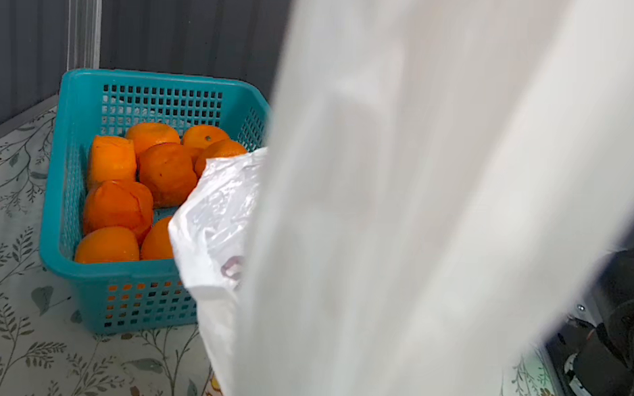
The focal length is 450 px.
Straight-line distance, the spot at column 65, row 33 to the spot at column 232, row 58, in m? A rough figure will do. ~0.28 metres
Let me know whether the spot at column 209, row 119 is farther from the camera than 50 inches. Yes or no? no
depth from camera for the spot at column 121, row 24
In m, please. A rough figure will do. ~0.71 metres
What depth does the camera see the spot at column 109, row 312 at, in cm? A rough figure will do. ~38 centimetres
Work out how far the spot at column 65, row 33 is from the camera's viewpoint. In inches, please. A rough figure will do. ~27 inches
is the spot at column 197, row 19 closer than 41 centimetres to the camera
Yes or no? no
